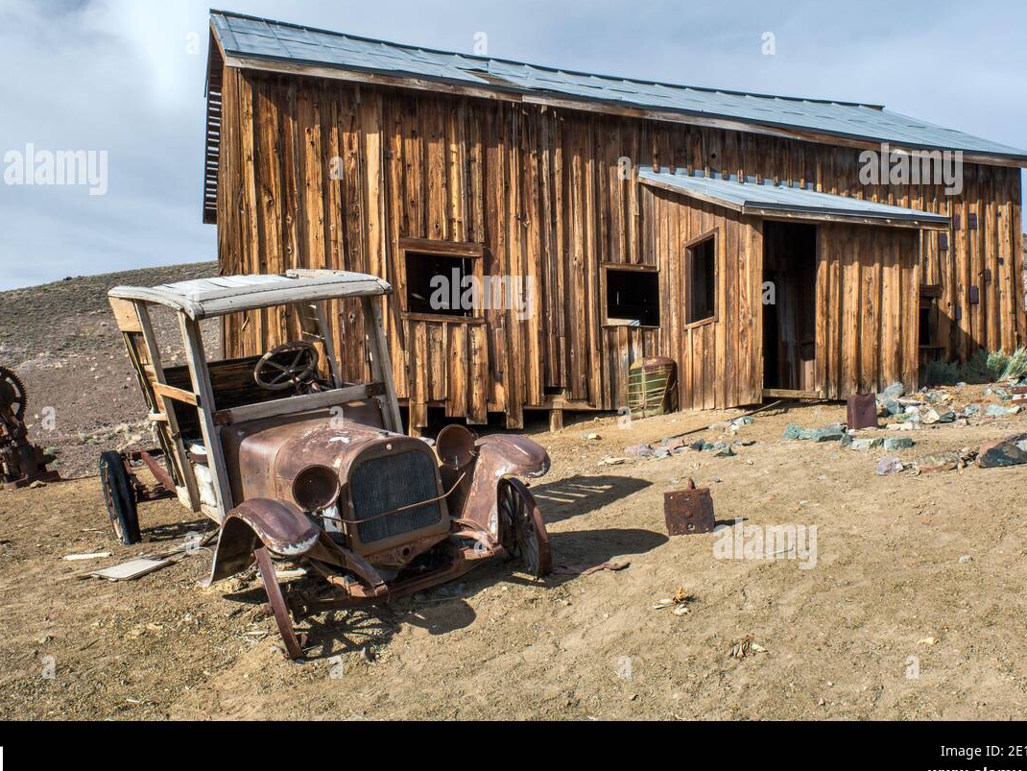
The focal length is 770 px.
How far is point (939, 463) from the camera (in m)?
6.273
